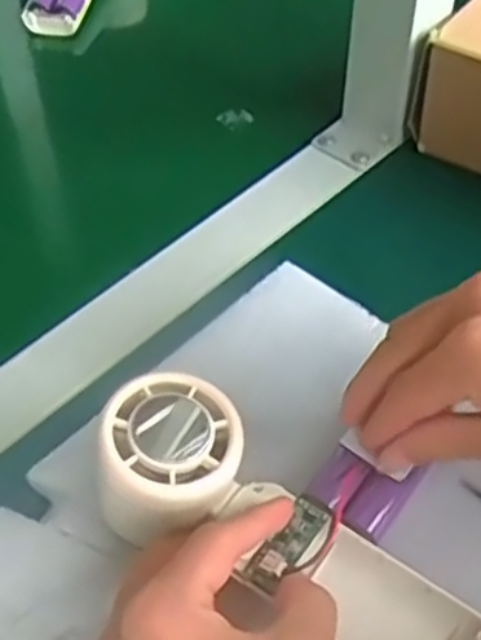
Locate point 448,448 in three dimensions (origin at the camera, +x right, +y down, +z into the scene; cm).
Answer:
(7.7, 4.8, 33.5)

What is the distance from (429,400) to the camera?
1.058 ft

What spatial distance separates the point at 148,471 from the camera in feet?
1.076

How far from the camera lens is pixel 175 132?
92.7 centimetres

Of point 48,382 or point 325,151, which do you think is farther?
point 325,151

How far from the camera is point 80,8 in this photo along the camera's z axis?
640mm

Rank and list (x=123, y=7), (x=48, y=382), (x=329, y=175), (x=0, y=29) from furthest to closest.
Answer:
(x=0, y=29)
(x=123, y=7)
(x=329, y=175)
(x=48, y=382)

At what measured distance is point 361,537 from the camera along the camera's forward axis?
34.8cm

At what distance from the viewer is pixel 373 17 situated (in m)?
0.501

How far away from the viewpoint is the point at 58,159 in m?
0.914

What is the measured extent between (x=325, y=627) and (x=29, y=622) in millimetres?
121

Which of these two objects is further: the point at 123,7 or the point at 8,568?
the point at 123,7

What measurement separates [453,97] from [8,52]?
488mm

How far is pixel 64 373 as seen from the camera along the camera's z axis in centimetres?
43.0

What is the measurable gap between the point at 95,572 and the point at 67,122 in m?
0.644

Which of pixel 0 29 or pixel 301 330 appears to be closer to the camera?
pixel 301 330

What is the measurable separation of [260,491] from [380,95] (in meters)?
0.280

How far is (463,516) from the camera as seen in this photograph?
0.373 meters

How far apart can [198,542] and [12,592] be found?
0.096 m

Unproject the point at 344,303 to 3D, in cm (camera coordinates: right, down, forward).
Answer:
(5.1, -0.8, 44.6)

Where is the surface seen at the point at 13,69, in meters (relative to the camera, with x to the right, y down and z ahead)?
(-0.216, -0.239, 0.843)

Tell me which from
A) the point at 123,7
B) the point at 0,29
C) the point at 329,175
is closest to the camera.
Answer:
the point at 329,175

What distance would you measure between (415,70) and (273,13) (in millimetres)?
364
